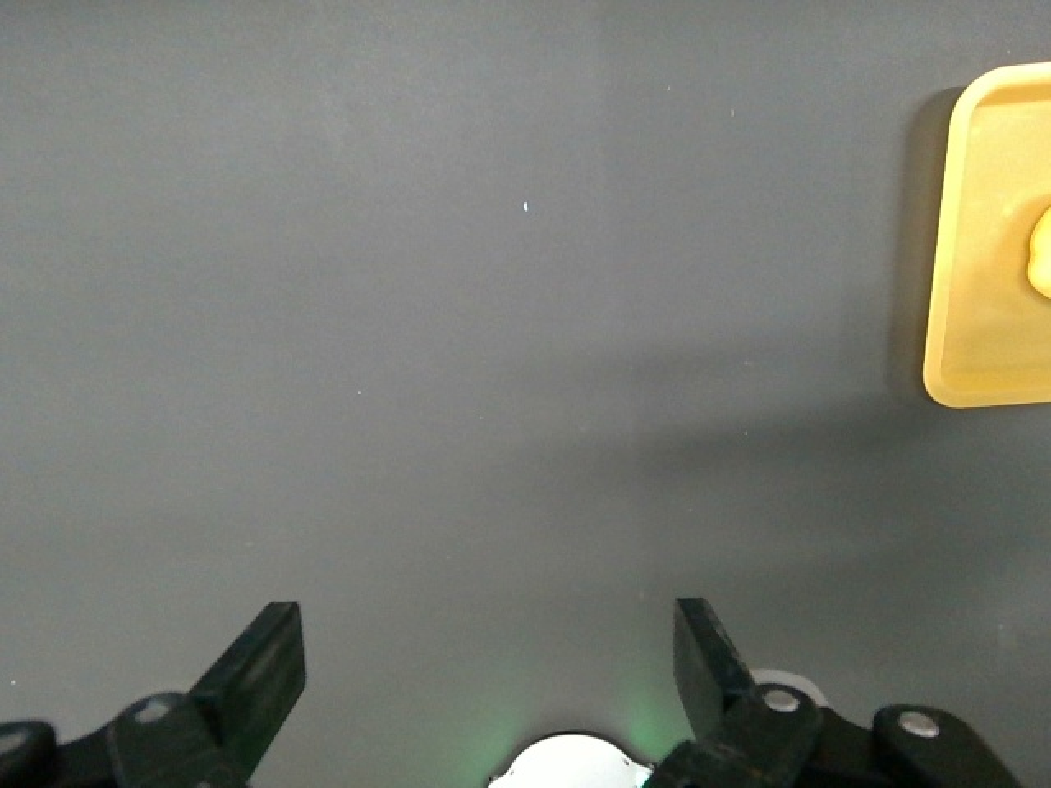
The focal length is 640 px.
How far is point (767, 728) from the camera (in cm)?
9.8
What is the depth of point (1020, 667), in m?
0.65
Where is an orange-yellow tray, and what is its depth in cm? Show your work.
Position in the image: (987, 357)
Opposite edges: (986, 74), (986, 404)
Size in pixels = 404 - 74 = 330 px
True size ~ 25.9 cm
Distance from the camera = focal length * true size / size in pixels = 640 * 25.9 / 330 = 50.2 cm
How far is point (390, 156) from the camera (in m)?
0.51
